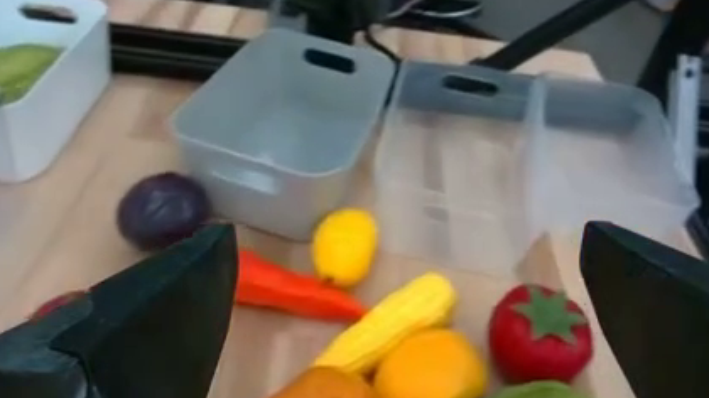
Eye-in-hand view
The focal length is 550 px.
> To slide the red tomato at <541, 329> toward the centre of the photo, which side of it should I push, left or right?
Right.
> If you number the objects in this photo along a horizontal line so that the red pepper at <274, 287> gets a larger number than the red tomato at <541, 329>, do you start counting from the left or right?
Right.
